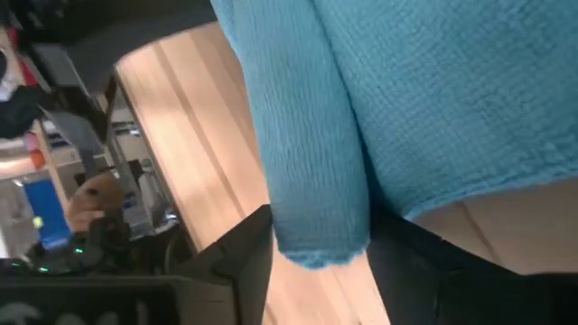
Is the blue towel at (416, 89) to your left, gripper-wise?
No
